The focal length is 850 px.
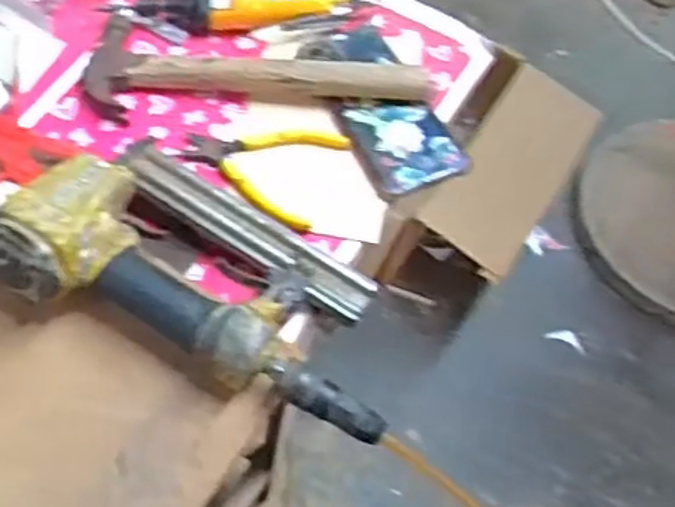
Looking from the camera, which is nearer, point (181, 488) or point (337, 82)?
point (181, 488)

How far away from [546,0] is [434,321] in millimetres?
633

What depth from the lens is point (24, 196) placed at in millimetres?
527

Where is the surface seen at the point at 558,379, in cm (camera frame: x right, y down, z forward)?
(28.7, 16.7, 117.5)

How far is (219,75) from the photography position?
66.8 cm

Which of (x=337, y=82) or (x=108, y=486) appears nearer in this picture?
(x=108, y=486)

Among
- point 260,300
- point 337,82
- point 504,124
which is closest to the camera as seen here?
point 260,300

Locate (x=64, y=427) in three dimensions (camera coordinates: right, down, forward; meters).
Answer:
(-0.172, 0.110, 0.519)

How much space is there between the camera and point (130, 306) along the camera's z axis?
54.8cm

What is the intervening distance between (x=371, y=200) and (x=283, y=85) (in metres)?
0.116

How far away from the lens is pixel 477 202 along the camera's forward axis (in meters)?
1.229

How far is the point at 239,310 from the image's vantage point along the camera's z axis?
527mm

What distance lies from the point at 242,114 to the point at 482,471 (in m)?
0.810

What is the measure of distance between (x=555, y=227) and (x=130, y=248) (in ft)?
3.003

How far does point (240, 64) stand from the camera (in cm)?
66.9

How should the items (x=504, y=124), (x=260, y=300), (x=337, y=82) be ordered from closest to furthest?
(x=260, y=300) → (x=337, y=82) → (x=504, y=124)

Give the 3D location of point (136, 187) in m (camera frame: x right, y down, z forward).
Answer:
(-0.143, -0.048, 0.598)

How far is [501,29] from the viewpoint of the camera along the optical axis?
1.623 metres

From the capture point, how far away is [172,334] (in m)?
0.535

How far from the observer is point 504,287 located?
133.3cm

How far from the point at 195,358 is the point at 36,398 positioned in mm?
106

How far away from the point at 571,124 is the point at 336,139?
600mm
